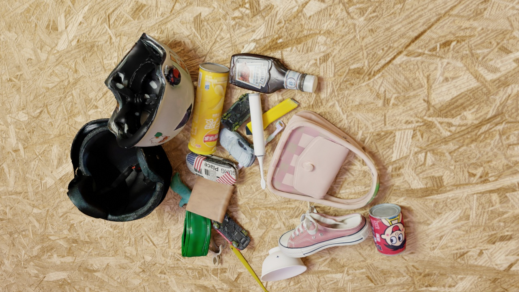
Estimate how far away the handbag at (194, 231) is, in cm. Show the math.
Opposite edges: (197, 214), (191, 257)
Real size across the line of sight ≈ 11.8 cm
Size in pixels = √((197 − 191)² + (257 − 214)²) = 43 px
Focal length ≈ 370 px
Depth = focal length × real size ÷ size in pixels = 370 × 11.8 ÷ 43 = 101.5 cm
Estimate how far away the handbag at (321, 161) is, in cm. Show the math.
Opposite edges: (266, 177), (379, 177)
Real size across the line of sight ≈ 24.4 cm
Size in pixels = 379 − 266 = 113 px
Depth = focal length × real size ÷ size in pixels = 370 × 24.4 ÷ 113 = 79.9 cm
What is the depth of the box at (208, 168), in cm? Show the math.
Opposite edges: (185, 159), (238, 175)
Real size across the line of sight ≈ 14.2 cm
Size in pixels = √((238 − 185)² + (175 − 159)²) = 55 px
Depth = focal length × real size ÷ size in pixels = 370 × 14.2 ÷ 55 = 95.5 cm
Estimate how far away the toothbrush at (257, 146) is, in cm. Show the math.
Opposite edges: (254, 93), (262, 188)
Real size across the line of sight ≈ 21.8 cm
Size in pixels = √((262 − 254)² + (188 − 93)²) = 95 px
Depth = focal length × real size ÷ size in pixels = 370 × 21.8 ÷ 95 = 84.9 cm
